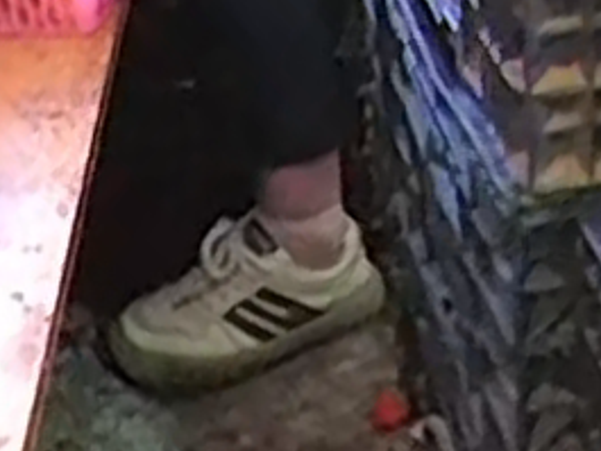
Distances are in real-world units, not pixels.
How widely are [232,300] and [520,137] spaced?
0.612 m

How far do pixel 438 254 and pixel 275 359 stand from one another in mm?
325

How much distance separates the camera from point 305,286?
4.102 feet

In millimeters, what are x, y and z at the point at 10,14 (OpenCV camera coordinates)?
(-187, -135, 958)

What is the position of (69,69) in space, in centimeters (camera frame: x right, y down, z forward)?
(-14.5, -9.8, 93.4)

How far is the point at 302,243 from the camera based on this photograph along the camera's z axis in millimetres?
1247

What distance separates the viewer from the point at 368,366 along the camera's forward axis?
1238mm

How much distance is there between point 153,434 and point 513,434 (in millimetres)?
476

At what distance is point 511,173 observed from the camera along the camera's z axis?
0.673 meters

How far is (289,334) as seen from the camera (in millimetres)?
1250

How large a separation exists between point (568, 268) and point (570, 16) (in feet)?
0.451

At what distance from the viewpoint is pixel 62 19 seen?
0.954 meters

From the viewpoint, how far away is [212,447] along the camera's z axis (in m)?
1.190

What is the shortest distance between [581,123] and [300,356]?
24.97 inches

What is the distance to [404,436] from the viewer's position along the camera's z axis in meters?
1.166

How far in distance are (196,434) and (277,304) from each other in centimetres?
12.7

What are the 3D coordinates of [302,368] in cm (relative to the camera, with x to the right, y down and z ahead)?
(0.2, 11.8, 125.3)

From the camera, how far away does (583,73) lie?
635 mm
